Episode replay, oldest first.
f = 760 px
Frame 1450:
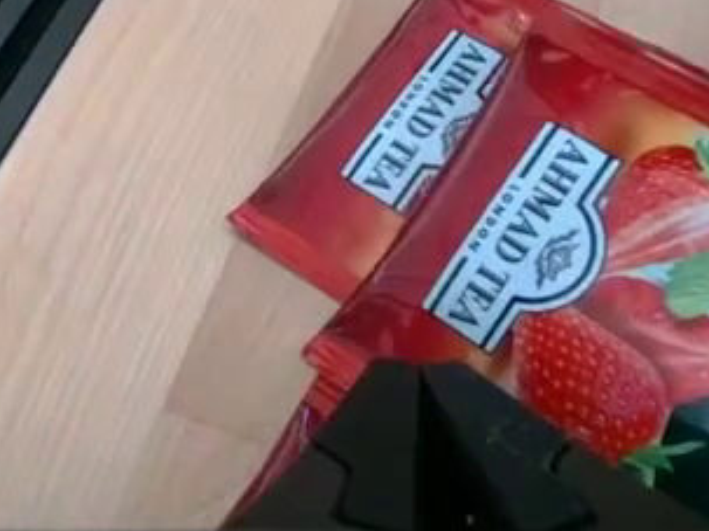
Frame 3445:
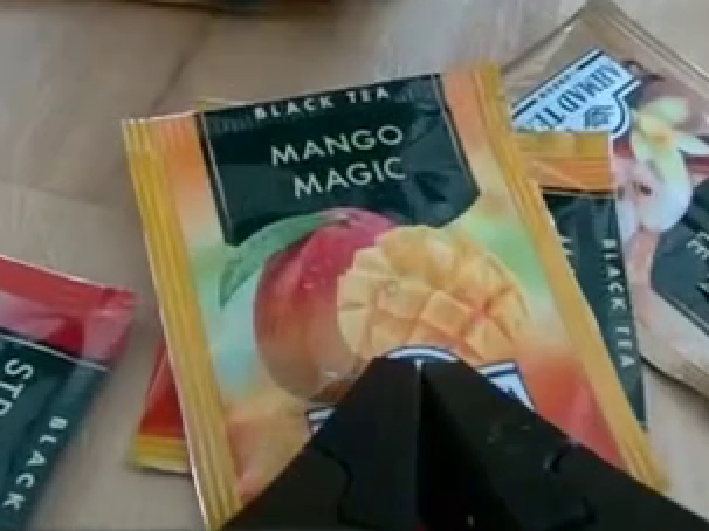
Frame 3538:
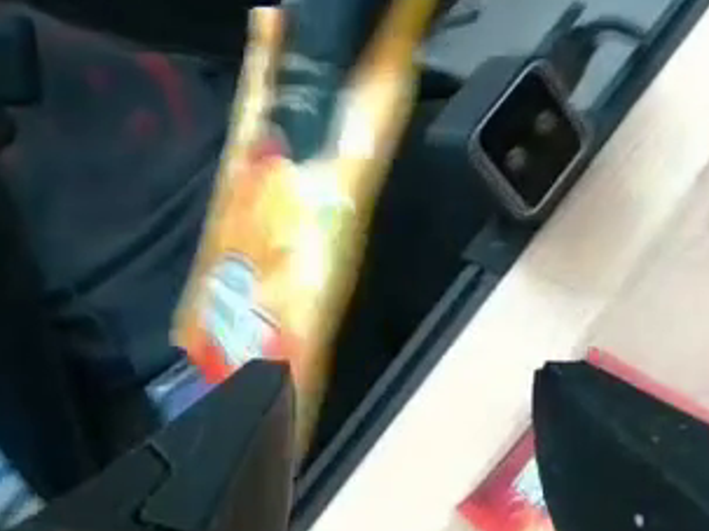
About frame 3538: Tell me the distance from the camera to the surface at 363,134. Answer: approx. 12.3 cm
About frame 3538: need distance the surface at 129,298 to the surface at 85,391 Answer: approx. 10.5 cm
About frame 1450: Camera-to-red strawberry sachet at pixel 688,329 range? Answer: approx. 10.1 cm
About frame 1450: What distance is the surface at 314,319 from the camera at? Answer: approx. 10.5 cm
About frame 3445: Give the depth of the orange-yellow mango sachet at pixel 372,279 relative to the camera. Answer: approx. 11.7 cm
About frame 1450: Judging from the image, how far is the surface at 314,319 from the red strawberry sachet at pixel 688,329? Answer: approx. 4.9 cm
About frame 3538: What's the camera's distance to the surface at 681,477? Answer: approx. 7.0 cm
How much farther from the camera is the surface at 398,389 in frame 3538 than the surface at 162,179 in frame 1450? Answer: 16.7 cm
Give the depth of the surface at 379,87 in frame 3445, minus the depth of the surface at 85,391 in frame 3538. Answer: -57.5 cm
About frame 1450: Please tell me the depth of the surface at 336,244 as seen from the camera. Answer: approx. 10.9 cm
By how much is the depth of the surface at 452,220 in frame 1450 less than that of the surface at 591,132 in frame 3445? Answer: 3.7 cm
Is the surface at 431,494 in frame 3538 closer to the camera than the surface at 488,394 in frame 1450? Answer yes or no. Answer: no
